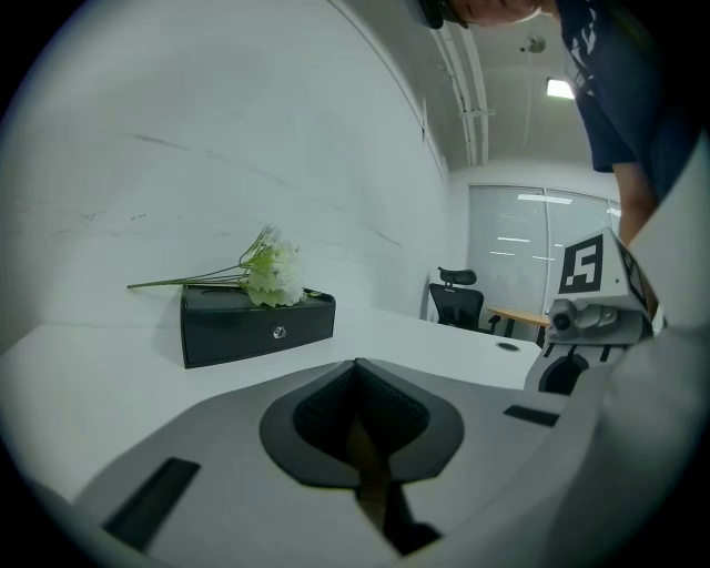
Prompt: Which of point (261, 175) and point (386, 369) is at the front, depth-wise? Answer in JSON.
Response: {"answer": "point (386, 369)"}

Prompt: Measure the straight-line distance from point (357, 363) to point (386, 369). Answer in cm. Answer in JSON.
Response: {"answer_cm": 2.0}

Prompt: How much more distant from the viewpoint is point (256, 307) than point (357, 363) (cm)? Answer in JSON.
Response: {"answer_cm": 10.0}

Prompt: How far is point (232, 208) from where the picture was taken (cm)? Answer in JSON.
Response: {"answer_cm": 25.6}

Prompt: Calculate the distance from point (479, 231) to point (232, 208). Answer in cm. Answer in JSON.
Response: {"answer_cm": 255.4}

